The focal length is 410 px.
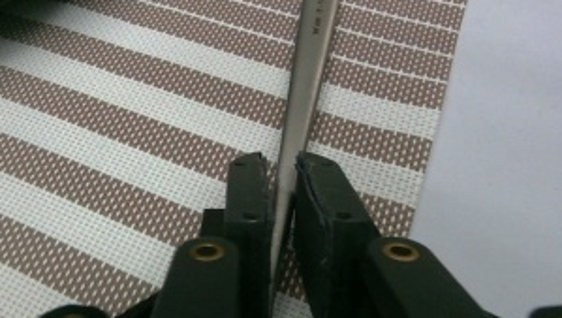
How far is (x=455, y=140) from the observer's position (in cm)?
12.7

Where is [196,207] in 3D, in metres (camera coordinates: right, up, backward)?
(-0.024, -0.014, -0.113)

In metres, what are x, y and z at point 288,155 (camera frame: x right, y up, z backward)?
(0.002, 0.001, -0.111)

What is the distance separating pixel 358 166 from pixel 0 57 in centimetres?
12.7

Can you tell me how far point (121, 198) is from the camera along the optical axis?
113 millimetres

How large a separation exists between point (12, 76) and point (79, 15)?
0.033 meters

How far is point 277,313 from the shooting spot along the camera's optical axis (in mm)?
98

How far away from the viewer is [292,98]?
12.6cm

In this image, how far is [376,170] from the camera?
0.397 feet

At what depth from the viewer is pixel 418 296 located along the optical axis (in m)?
0.054

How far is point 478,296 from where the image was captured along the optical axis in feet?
0.347

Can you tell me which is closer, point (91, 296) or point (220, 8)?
point (91, 296)

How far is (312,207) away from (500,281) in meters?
0.063

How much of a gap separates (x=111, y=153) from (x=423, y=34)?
112 mm

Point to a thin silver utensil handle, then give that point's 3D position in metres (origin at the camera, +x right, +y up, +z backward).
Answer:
(309, 57), at (0.009, 0.033, -0.133)

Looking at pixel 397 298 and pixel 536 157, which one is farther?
pixel 536 157

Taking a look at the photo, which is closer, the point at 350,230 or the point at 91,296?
the point at 350,230

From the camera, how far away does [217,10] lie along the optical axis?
14.9 centimetres
